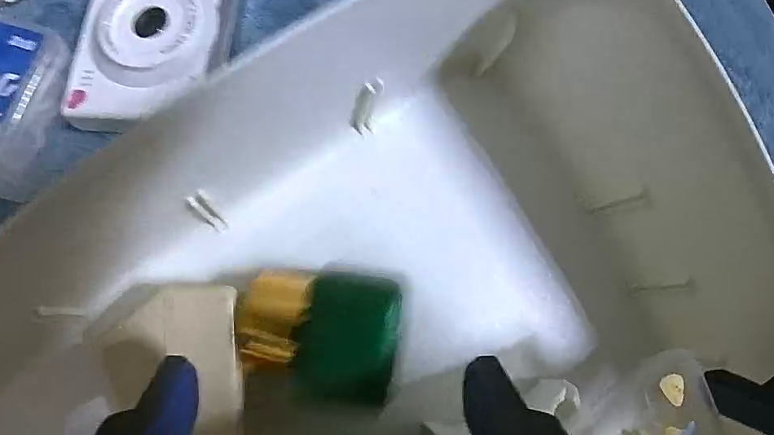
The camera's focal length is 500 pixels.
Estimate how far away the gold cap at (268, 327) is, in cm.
14.4
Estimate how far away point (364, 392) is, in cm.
13.4
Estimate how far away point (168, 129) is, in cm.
8.9
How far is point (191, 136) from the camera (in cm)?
9.8
